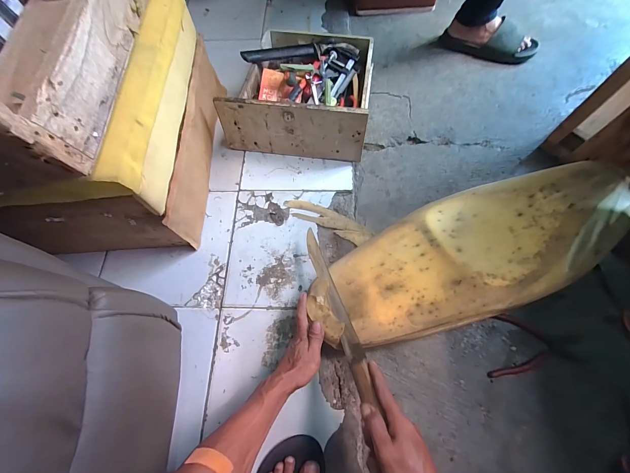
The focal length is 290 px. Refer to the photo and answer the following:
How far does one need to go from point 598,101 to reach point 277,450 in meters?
0.920

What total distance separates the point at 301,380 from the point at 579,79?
3.623ft

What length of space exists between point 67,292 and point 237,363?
1.139ft

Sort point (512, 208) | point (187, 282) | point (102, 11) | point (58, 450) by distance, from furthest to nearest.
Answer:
point (187, 282), point (512, 208), point (102, 11), point (58, 450)

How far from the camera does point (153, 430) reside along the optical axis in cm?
40.8

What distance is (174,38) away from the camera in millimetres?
584

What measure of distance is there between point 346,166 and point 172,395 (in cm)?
61.4

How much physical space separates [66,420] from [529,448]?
0.696 meters

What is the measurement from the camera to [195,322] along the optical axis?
0.603 meters

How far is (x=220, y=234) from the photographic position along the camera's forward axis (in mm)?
691

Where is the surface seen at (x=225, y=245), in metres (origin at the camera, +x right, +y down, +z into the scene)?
(-0.212, 0.021, 0.679)

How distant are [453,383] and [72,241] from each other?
32.44 inches

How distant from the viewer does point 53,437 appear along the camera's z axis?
266mm

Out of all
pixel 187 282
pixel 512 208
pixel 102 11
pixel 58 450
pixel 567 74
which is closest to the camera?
pixel 58 450

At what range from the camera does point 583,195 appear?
53.3cm

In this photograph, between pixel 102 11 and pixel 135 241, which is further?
pixel 135 241

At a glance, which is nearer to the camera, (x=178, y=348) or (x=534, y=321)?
(x=178, y=348)

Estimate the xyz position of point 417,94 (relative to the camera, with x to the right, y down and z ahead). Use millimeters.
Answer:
(300, -417, 839)

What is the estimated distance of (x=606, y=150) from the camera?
617 millimetres

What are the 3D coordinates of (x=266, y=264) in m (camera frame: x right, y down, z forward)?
(-0.111, 0.063, 0.657)

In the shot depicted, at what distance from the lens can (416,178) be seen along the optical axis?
733 mm

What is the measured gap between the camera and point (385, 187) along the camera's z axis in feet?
2.401

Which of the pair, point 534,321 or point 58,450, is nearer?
point 58,450
